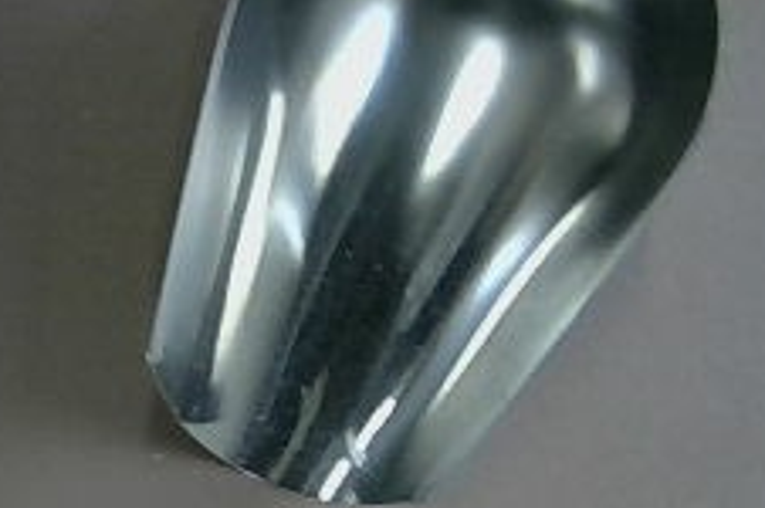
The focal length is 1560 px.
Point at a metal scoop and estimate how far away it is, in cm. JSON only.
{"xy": [462, 66], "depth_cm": 31.9}
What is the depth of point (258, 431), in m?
0.340
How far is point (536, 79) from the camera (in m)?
0.318
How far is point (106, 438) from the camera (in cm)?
35.2
